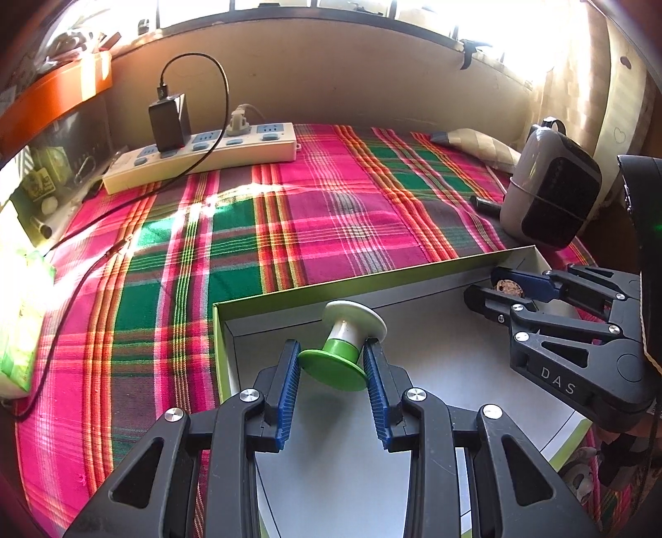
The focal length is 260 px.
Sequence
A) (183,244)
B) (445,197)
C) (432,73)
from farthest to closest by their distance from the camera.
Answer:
(432,73) → (445,197) → (183,244)

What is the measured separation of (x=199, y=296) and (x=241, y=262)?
3.8cm

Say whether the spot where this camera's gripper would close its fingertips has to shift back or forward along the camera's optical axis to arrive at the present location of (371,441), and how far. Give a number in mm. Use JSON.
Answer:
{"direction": "back", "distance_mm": 22}

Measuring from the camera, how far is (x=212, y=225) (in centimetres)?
19.1

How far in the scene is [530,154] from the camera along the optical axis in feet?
0.53

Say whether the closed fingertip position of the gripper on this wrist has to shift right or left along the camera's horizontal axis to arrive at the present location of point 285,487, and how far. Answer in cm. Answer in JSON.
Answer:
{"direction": "left", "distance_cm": 2.1}

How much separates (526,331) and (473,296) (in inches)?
2.09

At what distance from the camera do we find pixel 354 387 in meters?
0.10

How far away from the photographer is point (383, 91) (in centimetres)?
36.9

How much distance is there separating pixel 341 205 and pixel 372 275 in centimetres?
11.0

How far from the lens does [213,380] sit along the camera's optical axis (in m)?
0.12

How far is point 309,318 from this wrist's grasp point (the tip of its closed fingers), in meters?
0.02

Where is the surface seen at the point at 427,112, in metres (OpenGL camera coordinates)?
(0.196, 0.343, -0.408)

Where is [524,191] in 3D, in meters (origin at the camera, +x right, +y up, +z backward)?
(0.185, 0.087, -0.182)

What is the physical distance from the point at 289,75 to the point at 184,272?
382mm

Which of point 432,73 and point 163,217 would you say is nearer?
point 163,217

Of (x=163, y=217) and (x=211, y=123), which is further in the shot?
(x=211, y=123)

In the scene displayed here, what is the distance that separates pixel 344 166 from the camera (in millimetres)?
270

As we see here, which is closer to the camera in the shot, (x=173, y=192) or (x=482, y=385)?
(x=482, y=385)

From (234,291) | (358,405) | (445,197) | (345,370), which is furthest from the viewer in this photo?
(445,197)

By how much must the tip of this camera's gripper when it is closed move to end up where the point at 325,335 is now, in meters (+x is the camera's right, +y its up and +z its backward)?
(-0.003, 0.005, -0.011)

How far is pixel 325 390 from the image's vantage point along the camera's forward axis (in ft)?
0.40

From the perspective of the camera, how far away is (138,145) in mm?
328

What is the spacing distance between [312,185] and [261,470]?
0.23 m

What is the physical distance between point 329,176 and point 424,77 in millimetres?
345

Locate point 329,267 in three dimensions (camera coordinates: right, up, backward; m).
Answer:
(-0.001, 0.009, -0.173)

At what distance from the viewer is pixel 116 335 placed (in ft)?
0.40
